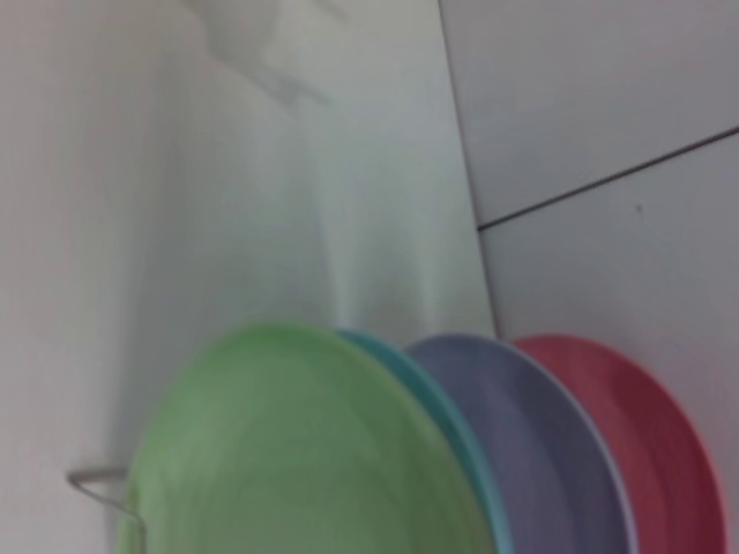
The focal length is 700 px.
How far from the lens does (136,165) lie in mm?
387

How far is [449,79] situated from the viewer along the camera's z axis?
562 mm

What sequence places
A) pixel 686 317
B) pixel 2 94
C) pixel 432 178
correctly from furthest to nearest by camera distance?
pixel 432 178 → pixel 686 317 → pixel 2 94

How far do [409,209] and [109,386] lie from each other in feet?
0.800

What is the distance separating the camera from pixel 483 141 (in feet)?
1.766

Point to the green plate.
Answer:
(299, 450)

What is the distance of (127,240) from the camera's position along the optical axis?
0.375 m

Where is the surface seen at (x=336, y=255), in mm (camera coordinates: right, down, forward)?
(-27, -15, 458)

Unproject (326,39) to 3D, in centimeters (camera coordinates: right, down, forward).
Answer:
(-3.6, -16.8, 49.4)

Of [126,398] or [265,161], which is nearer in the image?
[126,398]

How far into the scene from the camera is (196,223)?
40.1 cm

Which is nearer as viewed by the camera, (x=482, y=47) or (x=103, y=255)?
(x=103, y=255)

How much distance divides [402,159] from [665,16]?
193mm

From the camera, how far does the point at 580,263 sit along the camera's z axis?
0.473m

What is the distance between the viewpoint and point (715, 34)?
0.393m

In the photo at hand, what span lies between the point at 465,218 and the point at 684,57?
0.189 metres

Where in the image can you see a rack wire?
(98, 478)

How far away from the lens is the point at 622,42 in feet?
1.437

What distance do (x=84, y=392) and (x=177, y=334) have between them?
0.183 ft
